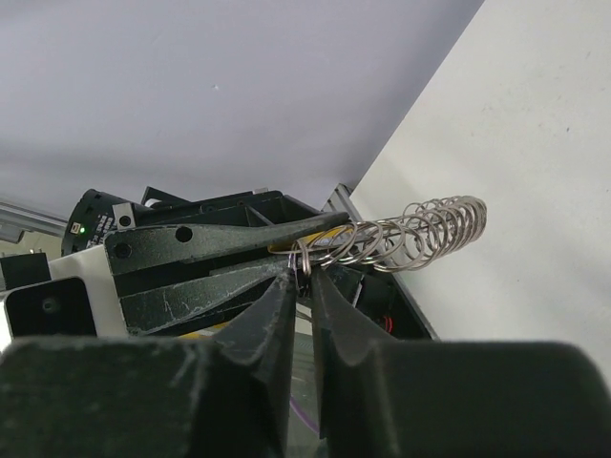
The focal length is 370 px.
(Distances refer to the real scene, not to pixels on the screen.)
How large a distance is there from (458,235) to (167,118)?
60.5cm

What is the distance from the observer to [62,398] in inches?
1.21

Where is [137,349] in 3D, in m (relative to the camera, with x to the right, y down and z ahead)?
(-0.015, 0.011, 0.033)

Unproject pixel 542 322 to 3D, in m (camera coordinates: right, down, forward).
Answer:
(0.233, 0.089, 0.363)

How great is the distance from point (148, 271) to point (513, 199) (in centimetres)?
41.2

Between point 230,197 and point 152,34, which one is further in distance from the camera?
point 152,34

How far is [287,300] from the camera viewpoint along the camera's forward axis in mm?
107

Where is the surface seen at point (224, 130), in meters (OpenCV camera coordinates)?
(-0.150, -0.185, 0.677)

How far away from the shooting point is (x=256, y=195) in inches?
8.67

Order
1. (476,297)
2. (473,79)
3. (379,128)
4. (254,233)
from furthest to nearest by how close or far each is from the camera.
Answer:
(379,128) → (473,79) → (476,297) → (254,233)

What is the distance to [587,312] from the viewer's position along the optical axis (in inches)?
13.16

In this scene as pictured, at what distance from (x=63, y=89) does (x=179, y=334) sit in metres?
0.566

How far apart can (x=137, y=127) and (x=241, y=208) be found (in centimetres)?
52.3

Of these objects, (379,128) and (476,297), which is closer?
(476,297)

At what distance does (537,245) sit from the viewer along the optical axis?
0.393 m

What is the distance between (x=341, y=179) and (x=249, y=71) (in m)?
0.289

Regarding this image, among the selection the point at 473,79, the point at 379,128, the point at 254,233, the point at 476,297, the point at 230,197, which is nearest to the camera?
the point at 254,233

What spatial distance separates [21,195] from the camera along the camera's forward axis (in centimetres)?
65.4

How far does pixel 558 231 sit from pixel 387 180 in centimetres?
31.4

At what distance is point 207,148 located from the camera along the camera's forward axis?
0.688 m

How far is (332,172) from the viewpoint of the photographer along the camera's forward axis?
78.1 centimetres

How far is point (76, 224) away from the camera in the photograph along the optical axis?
25.2cm

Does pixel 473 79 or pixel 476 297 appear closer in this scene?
pixel 476 297
